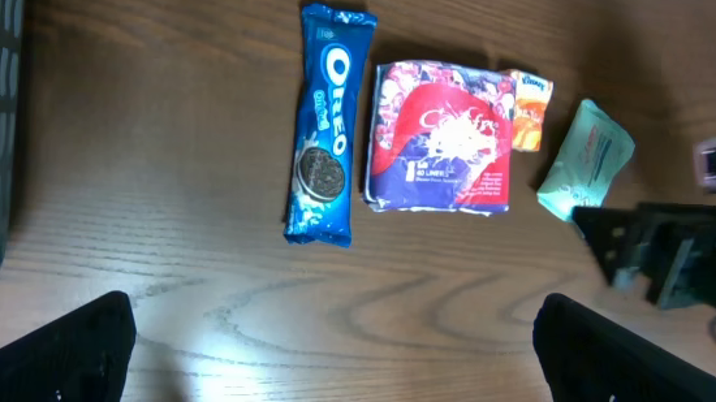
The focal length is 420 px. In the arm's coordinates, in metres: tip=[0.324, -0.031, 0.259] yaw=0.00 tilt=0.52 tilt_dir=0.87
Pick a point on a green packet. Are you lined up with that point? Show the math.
Green packet: at (598, 146)
Where the gripper would land: (217, 187)
Gap right in the image: about 0.379 m
Gap up in the image: about 0.036 m
Image right, in the arm's axes = (cos(yaw), sin(yaw)) = (cos(0.00), sin(0.00)) = (1.000, 0.000)
Image up, in the arm's axes = (-sin(yaw), cos(yaw)) = (0.000, 1.000)
Move = gap right * image right + gap up * image up = 0.379 * (1.000, 0.000) + 0.036 * (0.000, 1.000) = (0.379, 0.036) m
Goal = tip + move = (0.324, -0.031) + (0.379, 0.036) = (0.703, 0.005) m
Distance to move = sqrt(0.379^2 + 0.036^2) = 0.381 m
Lined up (within 0.02 m)? 0.381 >= 0.02, so no
